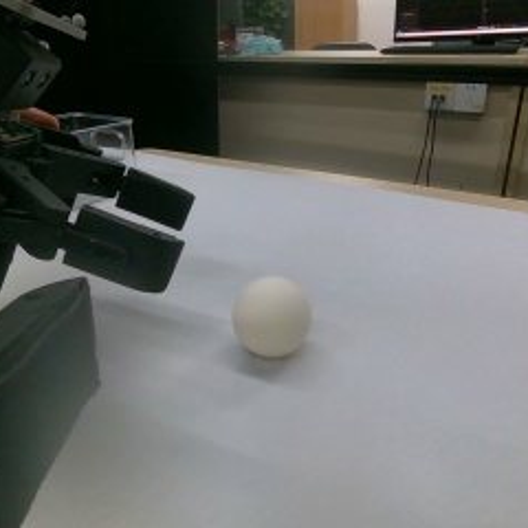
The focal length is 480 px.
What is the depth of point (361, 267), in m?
0.334
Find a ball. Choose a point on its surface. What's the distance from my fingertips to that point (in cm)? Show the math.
Where the fingertips would meet: at (312, 291), depth: about 11.2 cm
Ball: at (271, 317), depth: about 22.6 cm
Forward = object depth - fingertip depth = 22.6 - 11.2 = 11.4 cm
Right of the fingertips: about -1.0 cm
Down from the fingertips: about 1.9 cm
Straight-line distance = sqrt(forward^2 + right^2 + down^2) = sqrt(11.4^2 + (-1.0)^2 + 1.9^2) = 11.6 cm
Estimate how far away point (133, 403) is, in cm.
21.9
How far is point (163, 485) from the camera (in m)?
0.179
